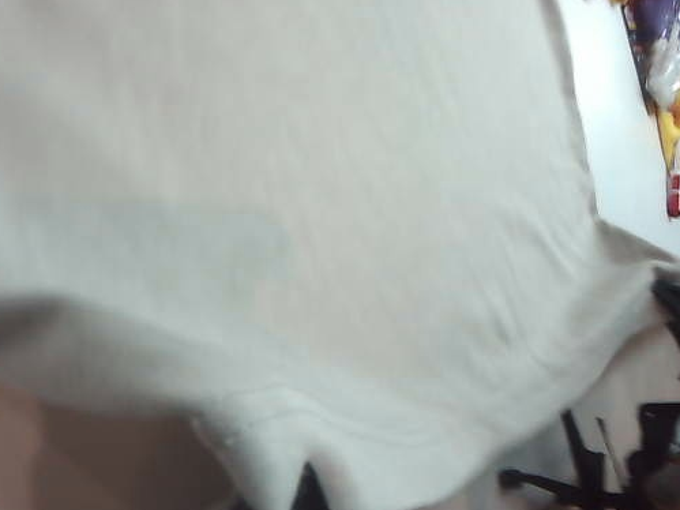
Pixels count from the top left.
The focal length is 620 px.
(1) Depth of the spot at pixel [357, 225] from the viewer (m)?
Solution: 0.264 meters
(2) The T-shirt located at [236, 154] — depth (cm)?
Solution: 21.6 centimeters
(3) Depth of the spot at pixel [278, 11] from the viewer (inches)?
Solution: 9.6 inches
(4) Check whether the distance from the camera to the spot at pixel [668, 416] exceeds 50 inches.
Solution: Yes
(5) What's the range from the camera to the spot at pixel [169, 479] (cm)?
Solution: 17.4 centimeters
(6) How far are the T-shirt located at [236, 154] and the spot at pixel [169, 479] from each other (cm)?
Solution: 10.7 centimeters
